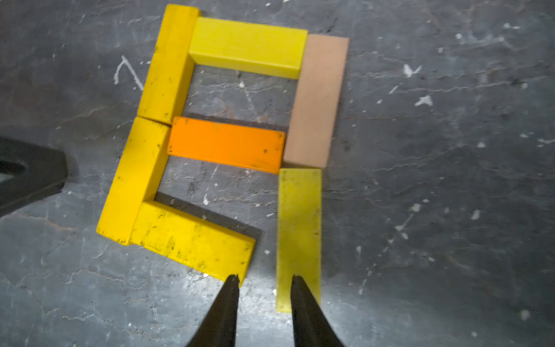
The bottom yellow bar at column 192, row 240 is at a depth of 0.141 meters.
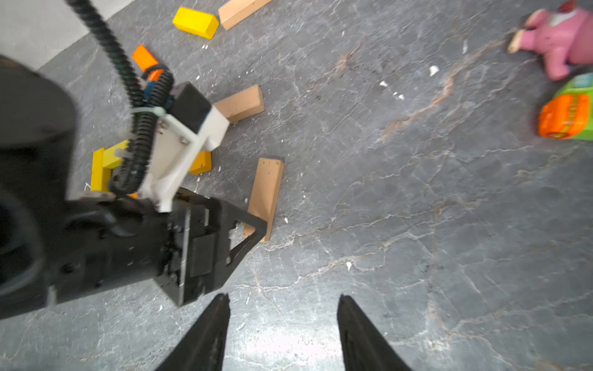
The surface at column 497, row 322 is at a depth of 0.168 meters.
